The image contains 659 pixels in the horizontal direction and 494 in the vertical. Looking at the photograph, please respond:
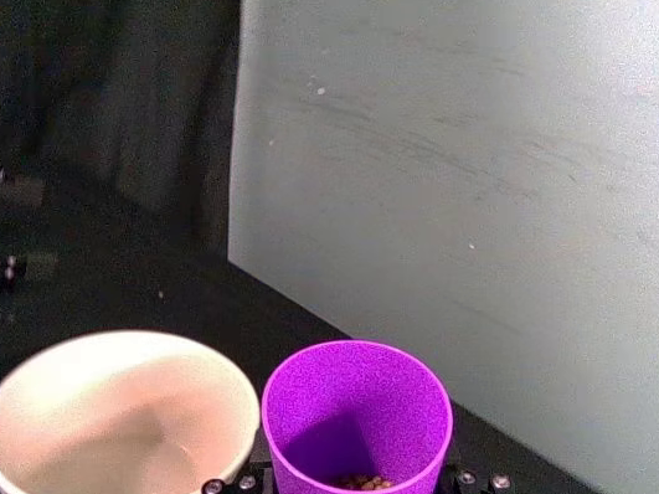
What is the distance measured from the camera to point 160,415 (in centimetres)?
31.3

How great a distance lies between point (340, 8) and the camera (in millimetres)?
776

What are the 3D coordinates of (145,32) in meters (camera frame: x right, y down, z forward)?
(-0.303, -0.353, 0.807)

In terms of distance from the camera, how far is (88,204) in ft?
2.14

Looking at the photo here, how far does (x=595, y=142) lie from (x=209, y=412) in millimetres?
552

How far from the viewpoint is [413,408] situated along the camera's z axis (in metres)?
0.15

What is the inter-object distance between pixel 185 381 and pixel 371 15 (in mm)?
636

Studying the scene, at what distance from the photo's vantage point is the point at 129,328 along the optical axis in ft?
1.44

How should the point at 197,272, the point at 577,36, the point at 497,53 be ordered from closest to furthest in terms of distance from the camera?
the point at 197,272 < the point at 577,36 < the point at 497,53

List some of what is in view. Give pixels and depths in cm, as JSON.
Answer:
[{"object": "mung beans", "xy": [363, 480], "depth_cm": 16.5}]

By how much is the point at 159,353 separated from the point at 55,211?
409 millimetres

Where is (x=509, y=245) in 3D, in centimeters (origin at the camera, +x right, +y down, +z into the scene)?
(25.1, -0.2, 68.8)

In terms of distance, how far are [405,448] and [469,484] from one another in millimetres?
27

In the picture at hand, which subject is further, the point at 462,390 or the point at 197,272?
the point at 462,390

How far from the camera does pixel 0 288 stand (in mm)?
308

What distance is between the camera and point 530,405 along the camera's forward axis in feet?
2.34

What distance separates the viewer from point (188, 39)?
2.694 ft

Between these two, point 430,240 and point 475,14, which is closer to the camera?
point 475,14
